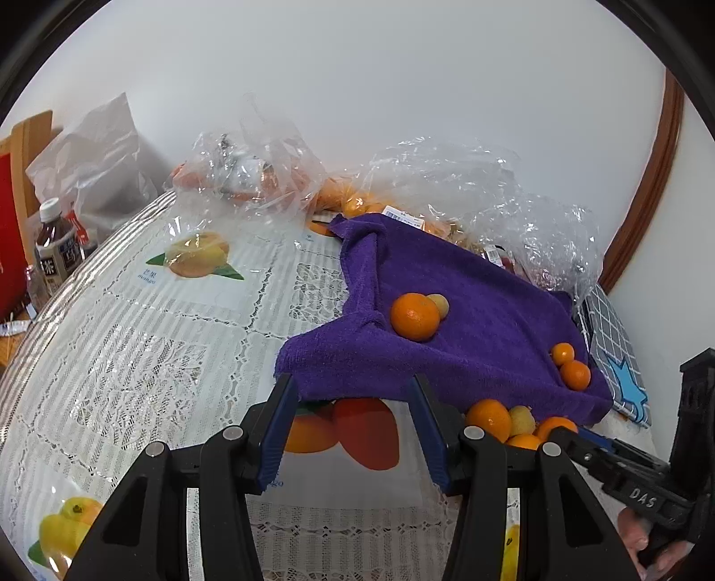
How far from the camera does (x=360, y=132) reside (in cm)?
37.3

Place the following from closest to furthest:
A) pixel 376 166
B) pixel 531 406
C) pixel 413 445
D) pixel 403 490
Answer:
pixel 403 490
pixel 413 445
pixel 531 406
pixel 376 166

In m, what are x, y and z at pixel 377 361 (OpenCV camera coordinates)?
(0.014, 0.030, 0.159)

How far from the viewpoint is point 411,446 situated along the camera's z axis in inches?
5.97

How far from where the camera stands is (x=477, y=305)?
0.999 feet

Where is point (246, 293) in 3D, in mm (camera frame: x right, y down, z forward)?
(-83, -12, 200)

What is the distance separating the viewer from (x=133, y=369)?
12.2cm

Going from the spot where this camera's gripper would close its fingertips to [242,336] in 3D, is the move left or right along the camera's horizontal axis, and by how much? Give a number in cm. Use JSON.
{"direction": "left", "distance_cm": 7.2}

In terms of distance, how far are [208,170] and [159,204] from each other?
0.109 metres

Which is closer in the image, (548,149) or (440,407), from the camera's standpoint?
(440,407)

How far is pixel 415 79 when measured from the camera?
1.031ft

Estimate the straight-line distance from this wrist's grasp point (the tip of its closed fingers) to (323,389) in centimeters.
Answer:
3.2

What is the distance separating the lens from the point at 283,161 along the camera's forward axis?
0.269 metres

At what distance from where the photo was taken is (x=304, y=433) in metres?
0.137

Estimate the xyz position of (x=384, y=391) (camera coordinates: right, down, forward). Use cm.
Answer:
(2.0, 5.2, 16.8)

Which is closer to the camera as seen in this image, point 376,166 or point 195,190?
point 195,190

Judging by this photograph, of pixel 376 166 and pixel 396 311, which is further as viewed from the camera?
pixel 376 166

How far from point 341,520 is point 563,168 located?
0.664m

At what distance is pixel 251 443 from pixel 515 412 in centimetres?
18.7

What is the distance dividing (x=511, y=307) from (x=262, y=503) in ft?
1.171

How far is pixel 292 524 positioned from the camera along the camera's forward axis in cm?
9.8

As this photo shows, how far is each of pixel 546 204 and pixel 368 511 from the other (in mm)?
463

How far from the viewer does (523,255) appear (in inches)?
15.50

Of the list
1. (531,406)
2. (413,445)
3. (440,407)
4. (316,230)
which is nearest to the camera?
(440,407)

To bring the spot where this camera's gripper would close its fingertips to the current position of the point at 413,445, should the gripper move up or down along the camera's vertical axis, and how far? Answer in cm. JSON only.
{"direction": "down", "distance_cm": 4.9}

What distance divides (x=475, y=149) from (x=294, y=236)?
274 mm

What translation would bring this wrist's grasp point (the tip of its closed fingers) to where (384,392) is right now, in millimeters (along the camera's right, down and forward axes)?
(20, 18, 39)
